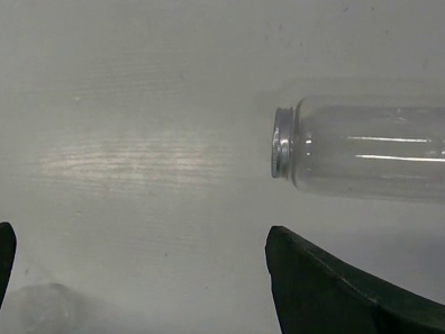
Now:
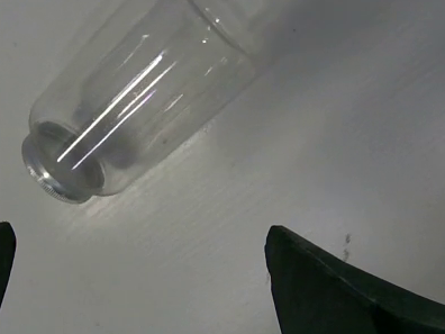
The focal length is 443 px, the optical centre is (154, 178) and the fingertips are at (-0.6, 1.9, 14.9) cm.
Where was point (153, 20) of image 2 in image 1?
[419, 116]
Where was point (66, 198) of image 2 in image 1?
[275, 164]
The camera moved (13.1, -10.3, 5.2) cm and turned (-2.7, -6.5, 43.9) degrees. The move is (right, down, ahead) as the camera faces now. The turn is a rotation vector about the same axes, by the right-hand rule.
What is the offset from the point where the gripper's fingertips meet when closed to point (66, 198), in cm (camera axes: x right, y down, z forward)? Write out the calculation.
Same point in image 1: (275, 164)
Lens distortion: small
Without the rotation = (275, 164) rotated by (2.7, 6.5, -43.9) degrees = (273, 42)
Shift in x = 273 − 66 = 207 px
Pixels from centre = 273 − 154 = 119 px
Depth = (focal length × move right − pixels from centre × move ahead) ÷ shift = (443 × 13.1 − 119 × 5.2) ÷ 207 = (5803.3 − 618.8) ÷ 207 = 5184.5 ÷ 207 = 25.0 cm
Right of the camera = (x − centre x) × depth ÷ focal length = (66 − 154) × 25.0 ÷ 443 = -5.0 cm
Down from the camera = (y − centre y) × depth ÷ focal length = (198 − 178) × 25.0 ÷ 443 = 1.1 cm
From the fingertips = (right, down, depth) − fingertips = (-5.0, 1.1, 25.0) − (-0.6, 1.9, 14.9) = (-4.4, -0.8, 10.1) cm
Between the fingers? no
